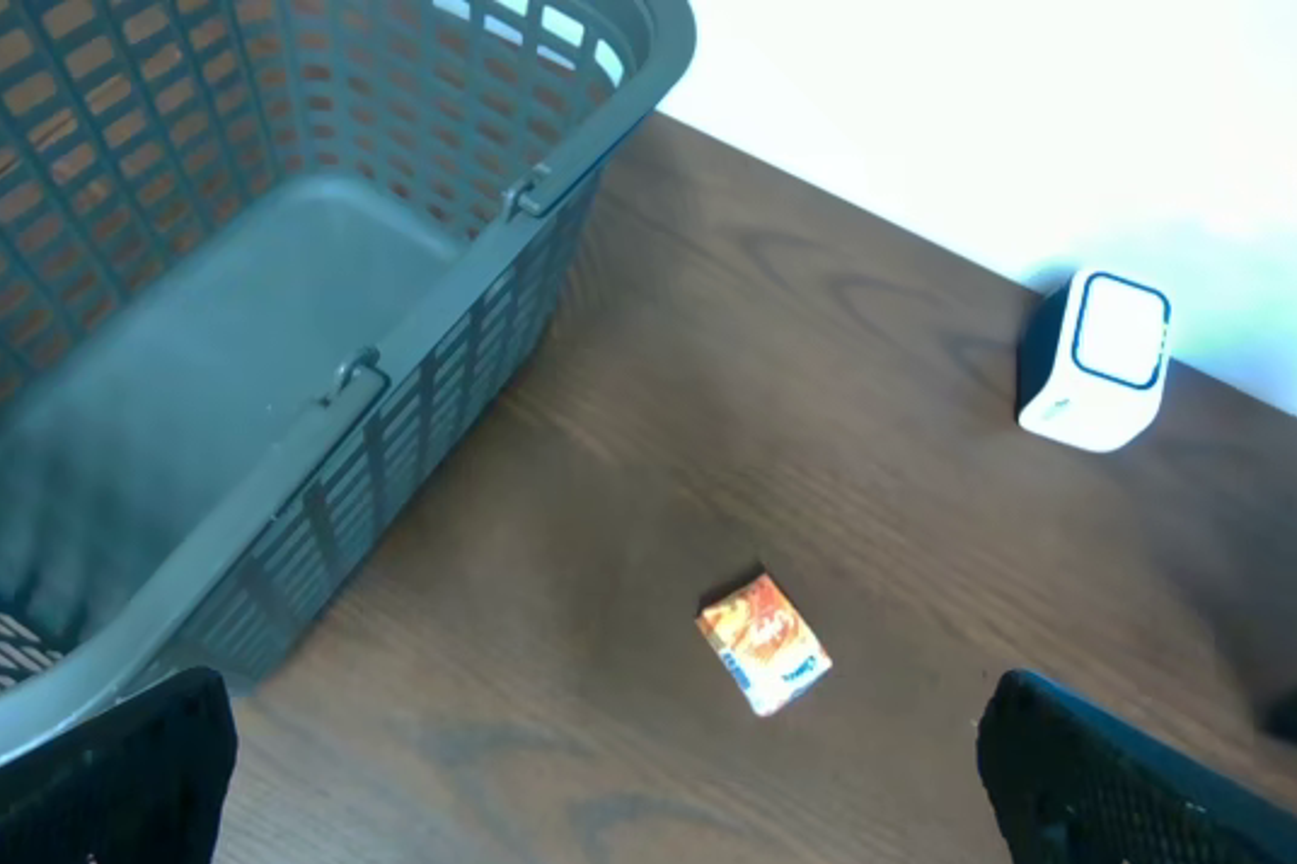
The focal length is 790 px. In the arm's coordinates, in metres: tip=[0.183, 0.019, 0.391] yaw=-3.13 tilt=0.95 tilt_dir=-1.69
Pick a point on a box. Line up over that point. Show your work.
Box: pixel (763, 642)
Going straight down, the gripper lands at: (467, 813)
Error right in the picture ≈ 0.172 m
Error up in the picture ≈ 0.098 m
Picture right, in the arm's axes = (cos(yaw), sin(yaw)) = (cos(-3.13), sin(-3.13)) = (-1.000, -0.012)
Picture up, in the arm's axes = (-sin(yaw), cos(yaw)) = (0.012, -1.000)
Move = error right × picture right + error up × picture up = 0.172 × (-1.000, -0.012) + 0.098 × (0.012, -1.000) = (-0.171, -0.100) m
New position = tip + move = (0.183, 0.019) + (-0.171, -0.100) = (0.012, -0.081) m
Distance to move = √((-0.171)² + (-0.100)²) = 0.198 m
Lined up to begin with (within 0.02 m)? 0.198 ≥ 0.02, so no
